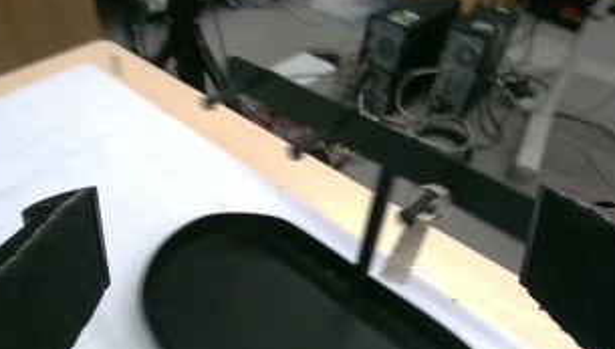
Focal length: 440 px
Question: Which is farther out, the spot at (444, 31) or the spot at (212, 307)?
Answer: spot at (444, 31)

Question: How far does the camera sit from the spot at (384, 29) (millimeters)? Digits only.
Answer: 1544

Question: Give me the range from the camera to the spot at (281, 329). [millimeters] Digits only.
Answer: 348

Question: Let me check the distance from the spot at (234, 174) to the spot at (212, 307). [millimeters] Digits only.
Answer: 158

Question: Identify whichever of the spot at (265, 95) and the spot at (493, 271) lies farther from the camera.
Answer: spot at (493, 271)

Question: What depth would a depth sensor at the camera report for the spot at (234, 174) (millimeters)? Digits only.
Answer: 468

